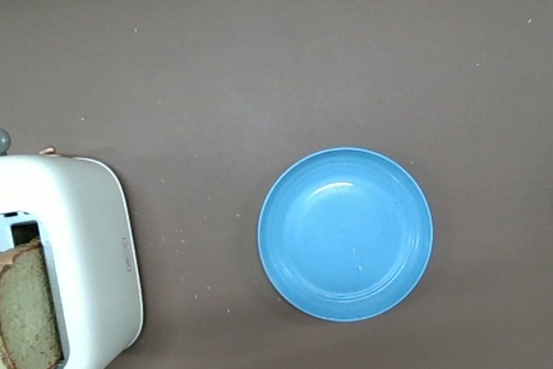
**Going by the photo, to move the blue plate seen at [344, 234] to where the toaster seen at [87, 248] is, would you go right or left?**
left

**Considering the gripper fingers open to 10cm, is the blue plate seen at [344, 234] too wide to fit between them?**
Yes.

